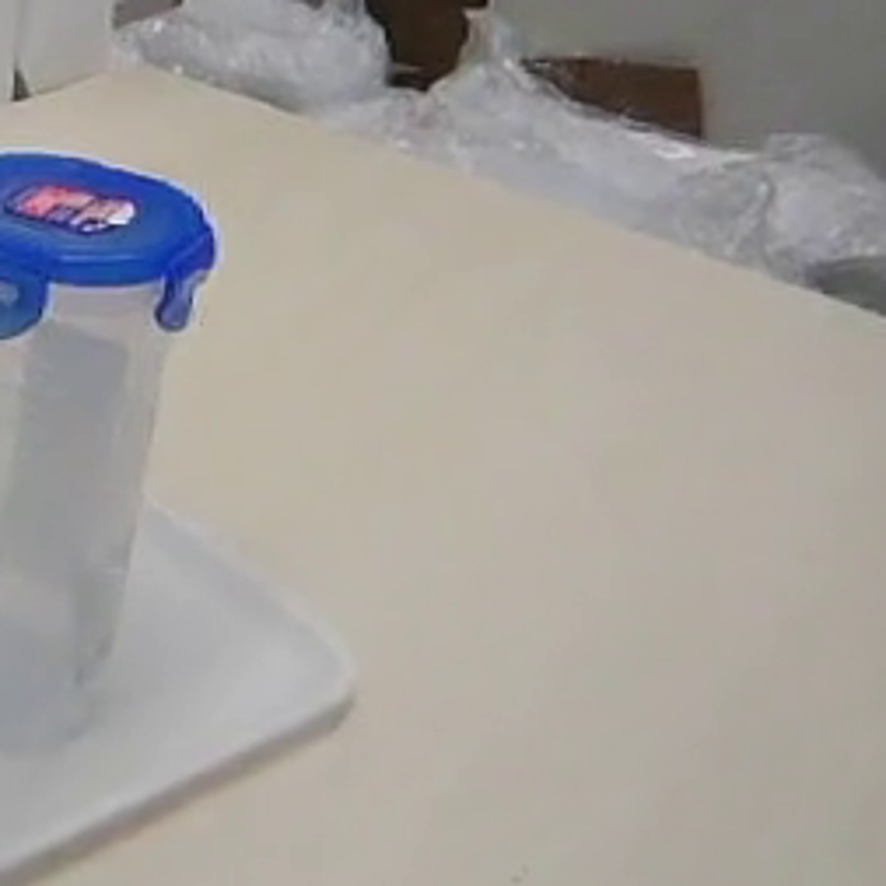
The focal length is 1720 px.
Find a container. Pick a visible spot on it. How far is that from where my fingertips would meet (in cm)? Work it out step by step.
Where the fingertips would meet: at (231, 761), depth ≈ 12.0 cm
Container: at (68, 267), depth ≈ 47.9 cm
Ahead = object depth − fingertip depth = 47.9 − 12.0 = 35.9 cm
Right of the fingertips ≈ -4.1 cm
Down from the fingertips ≈ -4.1 cm
Total distance = √(ahead² + right² + down²) = √(35.9² + (-4.1)² + (-4.1)²) = 36.4 cm
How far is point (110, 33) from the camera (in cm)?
117.9
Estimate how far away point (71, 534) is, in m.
0.528
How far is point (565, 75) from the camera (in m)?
2.663
